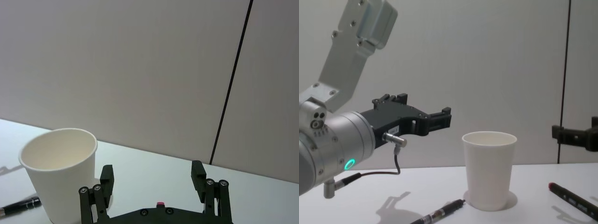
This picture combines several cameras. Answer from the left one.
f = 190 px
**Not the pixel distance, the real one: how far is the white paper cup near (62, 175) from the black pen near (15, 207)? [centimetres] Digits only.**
13.6

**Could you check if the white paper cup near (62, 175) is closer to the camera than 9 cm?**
No

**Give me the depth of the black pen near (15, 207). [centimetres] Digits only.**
28.4

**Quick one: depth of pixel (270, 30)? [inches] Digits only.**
10.6

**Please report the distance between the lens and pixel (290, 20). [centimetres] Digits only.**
25.9

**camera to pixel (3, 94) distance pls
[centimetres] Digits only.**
48.9

